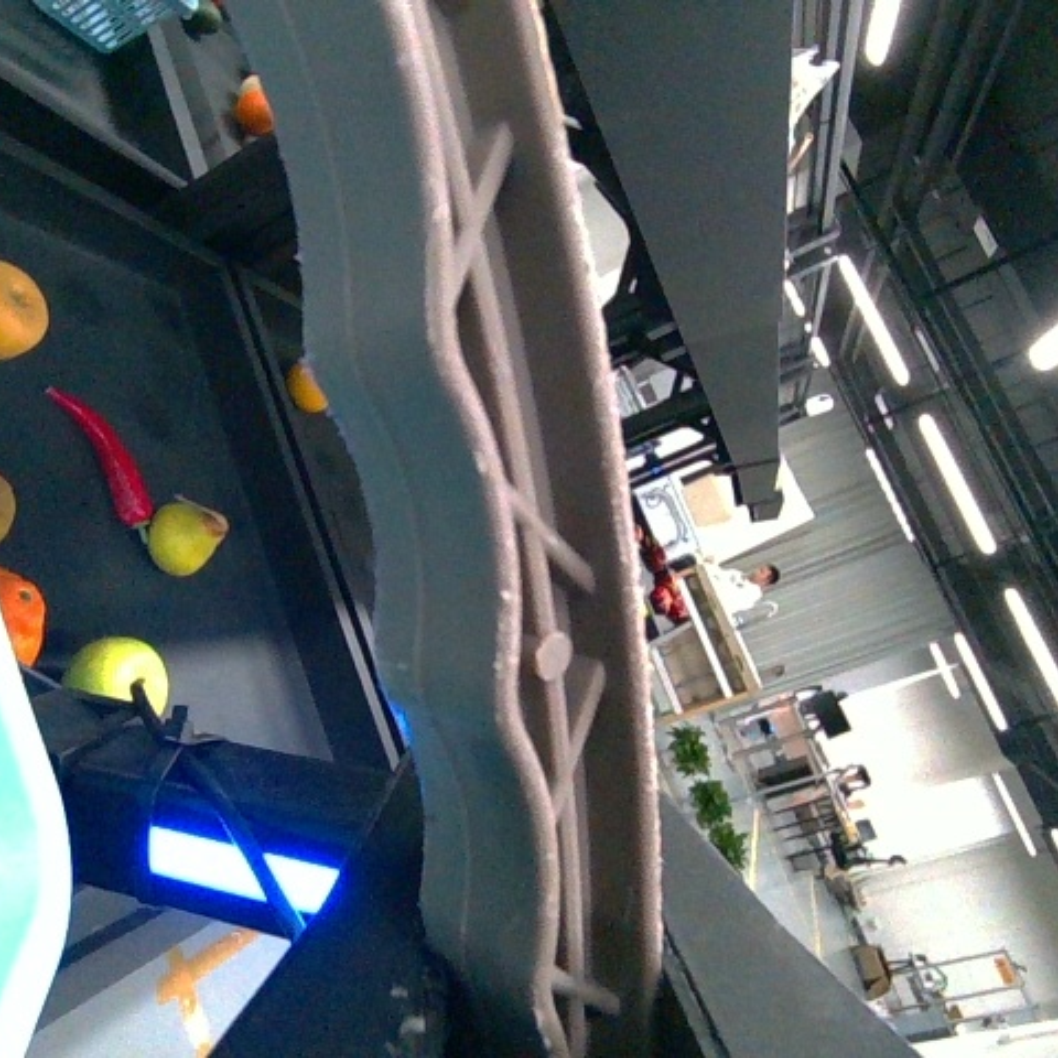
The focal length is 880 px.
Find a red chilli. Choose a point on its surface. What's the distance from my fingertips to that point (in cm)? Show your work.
Where the fingertips would meet: pixel (500, 723), depth ≈ 10.2 cm
Red chilli: pixel (133, 505), depth ≈ 81.8 cm
Ahead = object depth - fingertip depth = 81.8 - 10.2 = 71.6 cm
Right of the fingertips ≈ -27.9 cm
Down from the fingertips ≈ -5.1 cm
Distance = √(ahead² + right² + down²) = √(71.6² + (-27.9)² + (-5.1)²) = 77.0 cm
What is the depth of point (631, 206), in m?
0.561
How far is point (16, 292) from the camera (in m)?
0.706
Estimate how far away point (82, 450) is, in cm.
81.3
